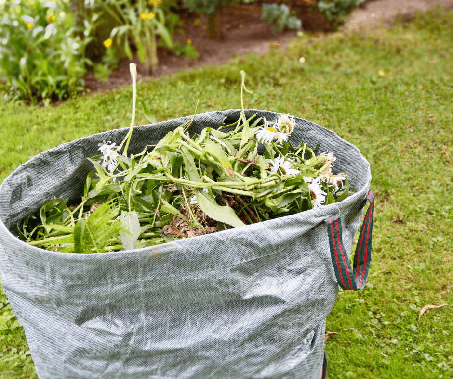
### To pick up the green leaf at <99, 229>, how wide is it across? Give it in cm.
approx. 5.1 cm

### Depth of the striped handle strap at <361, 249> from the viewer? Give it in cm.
approx. 108.3 cm

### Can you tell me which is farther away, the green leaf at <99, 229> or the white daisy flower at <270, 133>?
the white daisy flower

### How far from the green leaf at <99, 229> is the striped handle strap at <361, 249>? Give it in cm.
approx. 43.3 cm

